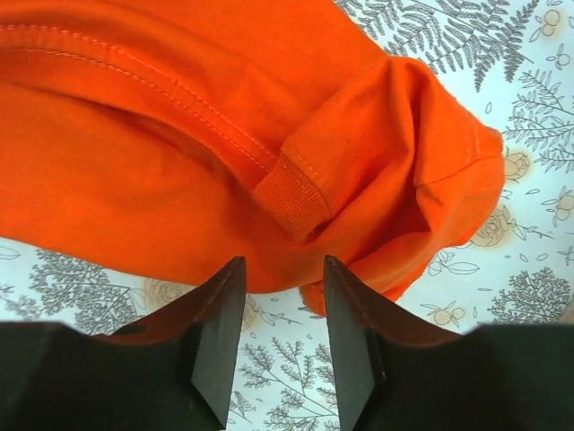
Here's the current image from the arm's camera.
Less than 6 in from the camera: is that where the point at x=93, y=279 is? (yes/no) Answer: No.
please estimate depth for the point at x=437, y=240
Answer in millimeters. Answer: 139
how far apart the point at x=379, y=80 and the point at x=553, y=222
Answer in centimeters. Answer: 17.9
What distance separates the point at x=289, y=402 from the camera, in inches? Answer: 9.8
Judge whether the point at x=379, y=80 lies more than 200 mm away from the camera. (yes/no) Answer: No.
